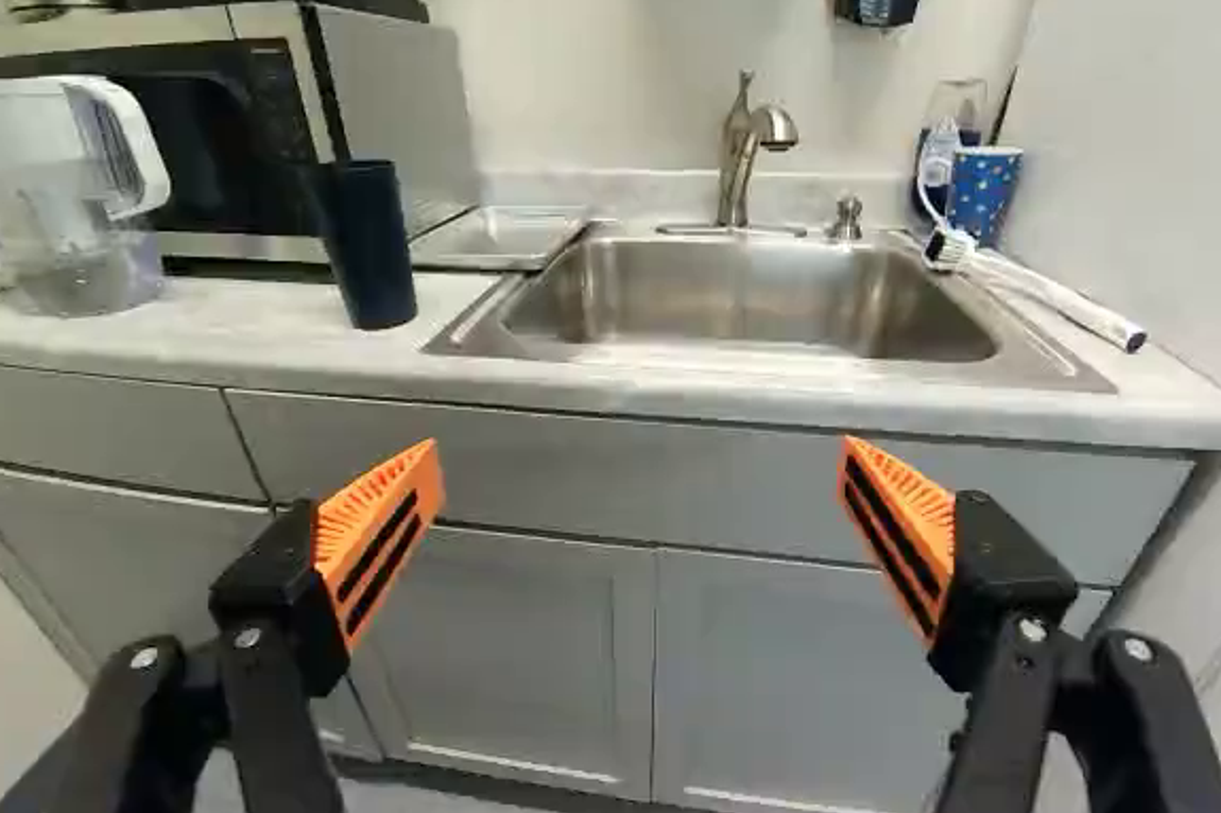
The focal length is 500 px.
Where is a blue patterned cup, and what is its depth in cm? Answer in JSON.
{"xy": [986, 170], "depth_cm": 66.8}
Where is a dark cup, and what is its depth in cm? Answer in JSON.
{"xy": [353, 196], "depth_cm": 44.7}
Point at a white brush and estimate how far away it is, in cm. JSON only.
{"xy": [952, 253], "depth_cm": 61.3}
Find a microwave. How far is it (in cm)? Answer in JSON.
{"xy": [255, 94], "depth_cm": 54.3}
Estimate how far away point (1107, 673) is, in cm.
9.7
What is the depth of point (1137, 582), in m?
0.428
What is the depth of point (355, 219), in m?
0.454
